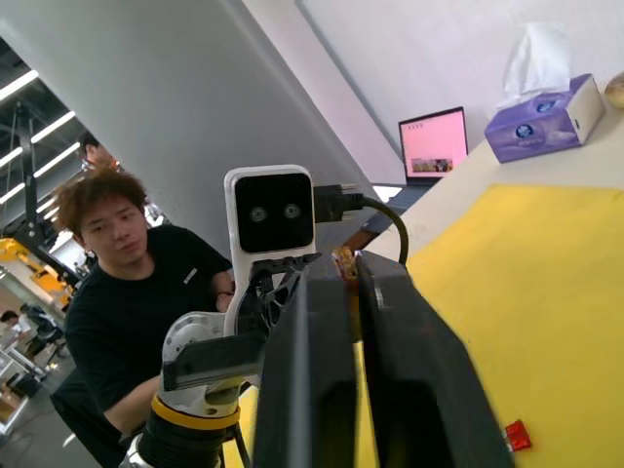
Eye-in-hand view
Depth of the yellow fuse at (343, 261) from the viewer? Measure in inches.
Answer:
Roughly 3.8in from the viewpoint.
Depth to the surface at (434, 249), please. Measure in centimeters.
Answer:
The depth is 50.7cm.
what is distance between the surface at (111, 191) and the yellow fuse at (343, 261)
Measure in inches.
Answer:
That's roughly 36.8in.
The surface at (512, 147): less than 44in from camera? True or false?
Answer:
true
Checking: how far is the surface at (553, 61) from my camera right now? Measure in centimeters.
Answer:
The camera is 53.1cm from the surface at (553, 61).
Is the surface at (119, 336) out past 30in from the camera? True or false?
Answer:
true
